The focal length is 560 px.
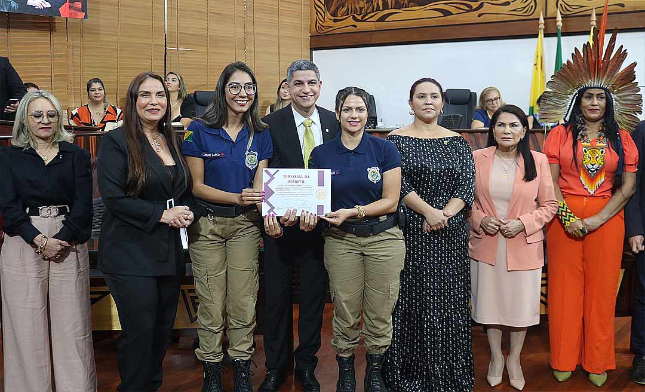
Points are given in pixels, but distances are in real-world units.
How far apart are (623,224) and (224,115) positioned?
2.15 m

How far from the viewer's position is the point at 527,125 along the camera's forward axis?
9.34 feet

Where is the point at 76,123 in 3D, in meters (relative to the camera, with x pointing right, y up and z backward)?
(-2.46, 0.72, -5.60)

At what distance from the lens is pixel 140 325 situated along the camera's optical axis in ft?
7.72

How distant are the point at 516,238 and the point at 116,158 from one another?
6.30 feet

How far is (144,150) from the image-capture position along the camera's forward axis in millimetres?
2363

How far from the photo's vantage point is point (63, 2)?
7.08 meters

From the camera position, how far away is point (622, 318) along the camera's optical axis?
4074mm

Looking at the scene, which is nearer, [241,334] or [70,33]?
[241,334]

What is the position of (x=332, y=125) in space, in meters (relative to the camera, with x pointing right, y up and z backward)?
(0.05, 0.36, -2.83)

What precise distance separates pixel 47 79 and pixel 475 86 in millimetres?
5806

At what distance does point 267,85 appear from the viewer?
8.45 meters

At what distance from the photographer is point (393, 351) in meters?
2.79

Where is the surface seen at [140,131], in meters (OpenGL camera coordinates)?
(-0.77, 0.27, -2.37)

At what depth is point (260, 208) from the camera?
252cm

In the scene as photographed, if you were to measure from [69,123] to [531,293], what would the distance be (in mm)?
4668

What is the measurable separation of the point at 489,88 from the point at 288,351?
4.82 m

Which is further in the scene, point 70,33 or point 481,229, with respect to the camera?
point 70,33

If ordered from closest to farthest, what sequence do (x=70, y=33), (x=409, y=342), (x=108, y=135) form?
(x=108, y=135)
(x=409, y=342)
(x=70, y=33)

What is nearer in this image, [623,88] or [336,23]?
[623,88]

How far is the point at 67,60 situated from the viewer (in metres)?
7.35

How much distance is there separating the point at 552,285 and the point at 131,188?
7.22 feet

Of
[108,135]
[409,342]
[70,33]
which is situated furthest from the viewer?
[70,33]
